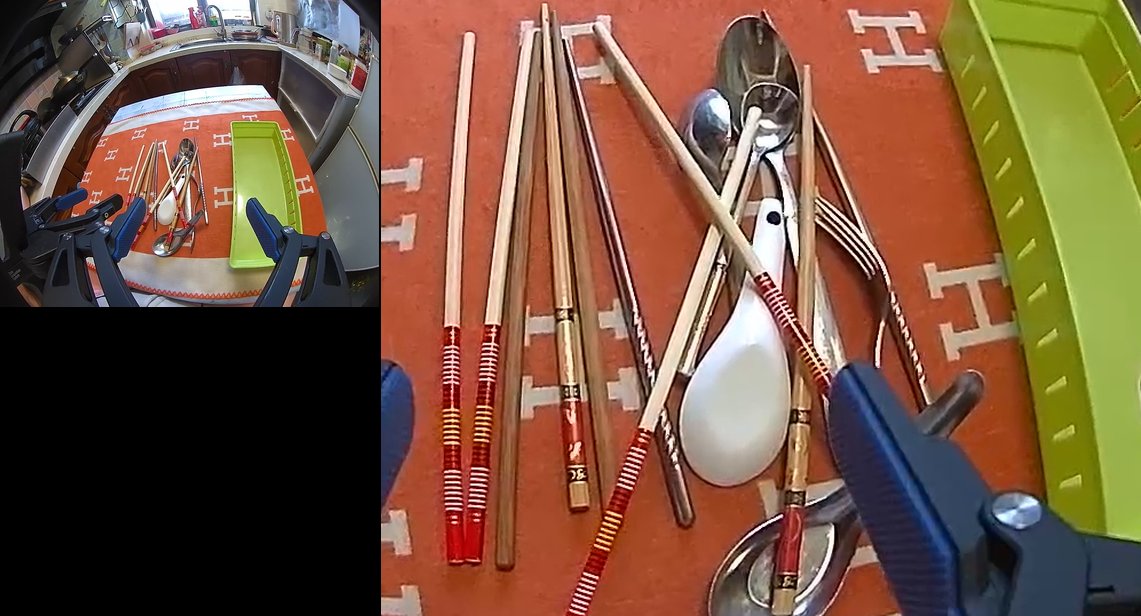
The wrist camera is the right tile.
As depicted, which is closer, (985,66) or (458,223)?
(458,223)

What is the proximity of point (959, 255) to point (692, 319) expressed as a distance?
132 mm

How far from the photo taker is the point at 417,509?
23.2 centimetres

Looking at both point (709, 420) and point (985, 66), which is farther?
point (985, 66)

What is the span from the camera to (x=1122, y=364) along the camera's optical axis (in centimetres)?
31.6

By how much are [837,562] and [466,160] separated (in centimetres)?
22.9

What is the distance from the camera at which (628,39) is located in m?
0.327

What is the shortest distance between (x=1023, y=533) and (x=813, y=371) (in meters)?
0.187

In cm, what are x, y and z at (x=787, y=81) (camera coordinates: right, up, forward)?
(1.4, 10.4, 31.7)

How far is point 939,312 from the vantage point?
30.8cm

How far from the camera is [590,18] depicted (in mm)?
327

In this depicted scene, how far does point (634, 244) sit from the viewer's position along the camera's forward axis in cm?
28.9

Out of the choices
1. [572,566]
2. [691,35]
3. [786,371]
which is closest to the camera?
[572,566]

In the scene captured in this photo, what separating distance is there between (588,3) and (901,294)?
0.700 ft

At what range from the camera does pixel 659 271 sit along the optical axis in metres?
0.287

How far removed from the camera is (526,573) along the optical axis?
234mm

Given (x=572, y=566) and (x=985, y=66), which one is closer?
(x=572, y=566)

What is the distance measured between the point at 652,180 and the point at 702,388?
0.098 m

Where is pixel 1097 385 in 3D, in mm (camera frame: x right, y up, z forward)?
(161, -43, 309)

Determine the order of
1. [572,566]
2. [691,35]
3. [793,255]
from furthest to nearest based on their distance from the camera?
[691,35], [793,255], [572,566]

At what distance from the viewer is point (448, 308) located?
0.258 meters

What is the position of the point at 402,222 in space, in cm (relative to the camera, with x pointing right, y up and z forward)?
(-15.1, 3.3, 26.9)

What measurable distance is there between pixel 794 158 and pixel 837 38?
0.283 feet
